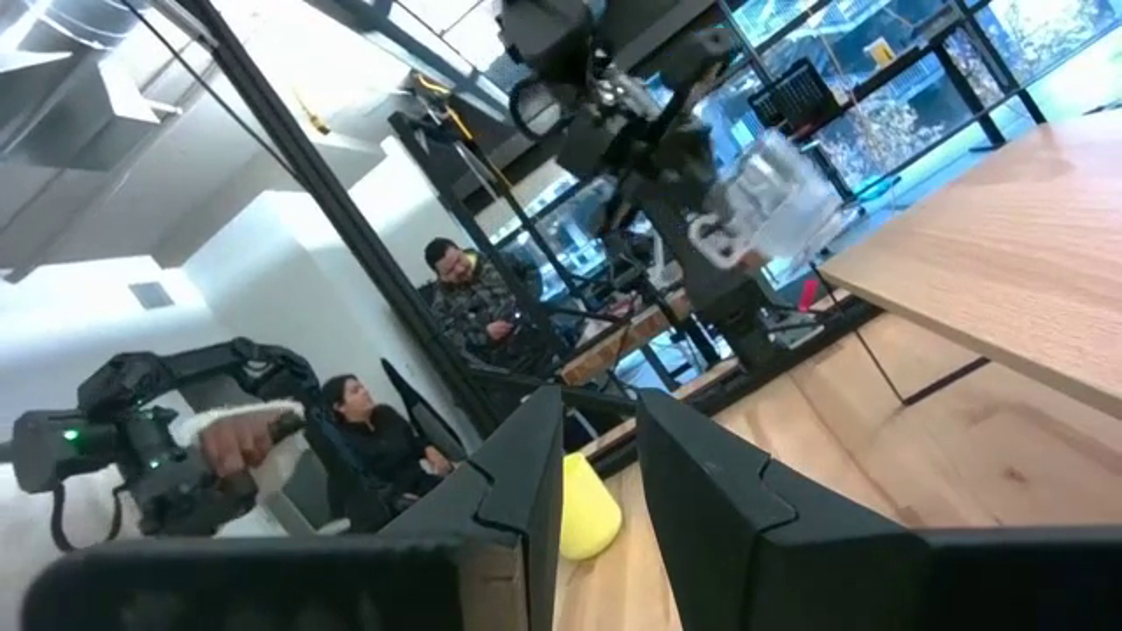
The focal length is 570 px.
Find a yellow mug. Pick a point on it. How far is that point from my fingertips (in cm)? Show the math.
Where the fingertips would meet: at (613, 409), depth ≈ 10.9 cm
Yellow mug: at (589, 507), depth ≈ 61.6 cm
Ahead = object depth − fingertip depth = 61.6 − 10.9 = 50.7 cm
Right of the fingertips ≈ 2.5 cm
Down from the fingertips ≈ 19.2 cm
Distance = √(ahead² + right² + down²) = √(50.7² + 2.5² + 19.2²) = 54.3 cm
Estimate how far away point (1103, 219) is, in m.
0.259
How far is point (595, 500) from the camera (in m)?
0.623
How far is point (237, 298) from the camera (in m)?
3.836
